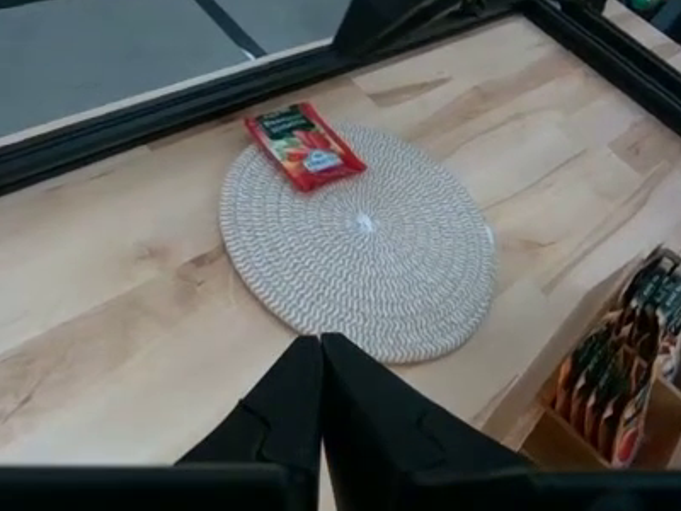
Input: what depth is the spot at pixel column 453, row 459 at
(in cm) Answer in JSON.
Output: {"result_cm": 6.2}
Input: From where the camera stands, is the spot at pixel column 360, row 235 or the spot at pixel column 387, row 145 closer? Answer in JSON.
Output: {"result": "spot at pixel column 360, row 235"}
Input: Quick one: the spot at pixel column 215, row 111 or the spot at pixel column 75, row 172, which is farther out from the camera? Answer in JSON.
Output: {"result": "spot at pixel column 215, row 111"}
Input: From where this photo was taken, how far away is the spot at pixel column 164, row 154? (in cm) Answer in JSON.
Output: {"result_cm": 36.8}
